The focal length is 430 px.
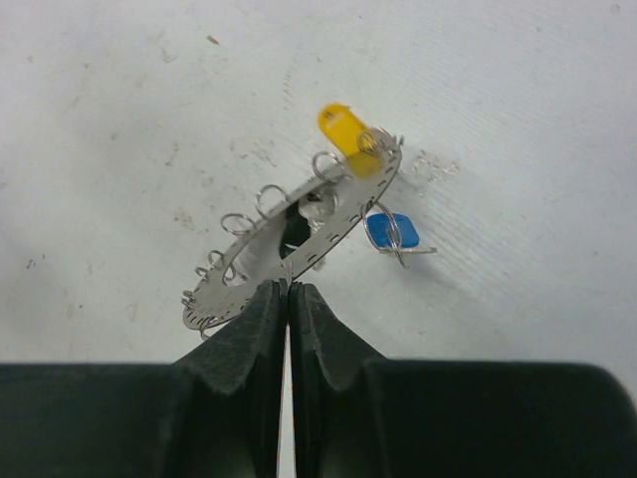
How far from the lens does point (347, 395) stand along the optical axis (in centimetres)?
4.4

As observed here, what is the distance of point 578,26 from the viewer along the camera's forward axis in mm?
257

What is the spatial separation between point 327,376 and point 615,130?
9.95 inches

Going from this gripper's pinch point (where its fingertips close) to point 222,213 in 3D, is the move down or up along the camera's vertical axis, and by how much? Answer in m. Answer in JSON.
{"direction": "up", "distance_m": 0.036}

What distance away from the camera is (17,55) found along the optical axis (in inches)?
15.29

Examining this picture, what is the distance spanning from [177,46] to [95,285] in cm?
20.0

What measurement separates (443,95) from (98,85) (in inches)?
11.04

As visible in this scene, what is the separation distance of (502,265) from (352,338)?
0.600 ft

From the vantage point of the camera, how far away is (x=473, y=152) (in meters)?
0.263

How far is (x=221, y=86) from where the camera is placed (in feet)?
1.048

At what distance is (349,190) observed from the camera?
239 mm

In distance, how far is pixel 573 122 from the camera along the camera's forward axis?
0.250 meters

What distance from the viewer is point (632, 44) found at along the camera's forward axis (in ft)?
0.813

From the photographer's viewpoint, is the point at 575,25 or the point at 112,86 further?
the point at 112,86

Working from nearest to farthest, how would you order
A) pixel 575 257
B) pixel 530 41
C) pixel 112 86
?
pixel 575 257 < pixel 530 41 < pixel 112 86

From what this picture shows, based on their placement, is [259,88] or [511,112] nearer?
[511,112]

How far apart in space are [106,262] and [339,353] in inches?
11.66

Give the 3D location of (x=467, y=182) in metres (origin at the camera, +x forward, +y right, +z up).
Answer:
(0.262, 0.088, 0.034)

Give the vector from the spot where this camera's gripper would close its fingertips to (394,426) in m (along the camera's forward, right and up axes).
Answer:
(-0.115, 0.017, 0.003)

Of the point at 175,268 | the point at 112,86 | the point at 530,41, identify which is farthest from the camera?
the point at 112,86

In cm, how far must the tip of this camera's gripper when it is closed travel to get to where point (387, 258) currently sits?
13.0

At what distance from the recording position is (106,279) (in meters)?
0.325

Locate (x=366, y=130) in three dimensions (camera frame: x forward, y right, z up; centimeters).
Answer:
(27.5, 3.0, 6.8)

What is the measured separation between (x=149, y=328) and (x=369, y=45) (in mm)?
251

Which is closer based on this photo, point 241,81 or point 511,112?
point 511,112

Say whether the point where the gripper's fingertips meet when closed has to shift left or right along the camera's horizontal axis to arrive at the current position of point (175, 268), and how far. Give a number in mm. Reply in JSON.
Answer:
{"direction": "left", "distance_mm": 93}

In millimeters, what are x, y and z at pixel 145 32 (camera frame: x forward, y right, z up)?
(348, -143, 171)
